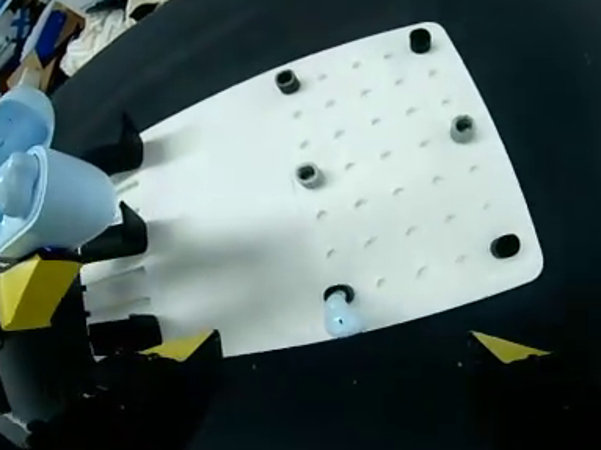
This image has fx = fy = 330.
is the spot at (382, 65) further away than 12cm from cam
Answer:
yes
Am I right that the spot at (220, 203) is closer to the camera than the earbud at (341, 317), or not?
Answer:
no
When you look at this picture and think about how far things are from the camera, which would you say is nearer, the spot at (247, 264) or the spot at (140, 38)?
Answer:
the spot at (247, 264)
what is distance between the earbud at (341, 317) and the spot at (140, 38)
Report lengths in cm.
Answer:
32.1cm
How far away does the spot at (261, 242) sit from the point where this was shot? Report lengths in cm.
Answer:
17.3cm
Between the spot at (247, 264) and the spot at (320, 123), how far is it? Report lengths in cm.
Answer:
8.5cm
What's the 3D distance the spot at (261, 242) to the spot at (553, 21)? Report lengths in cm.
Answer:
24.2cm
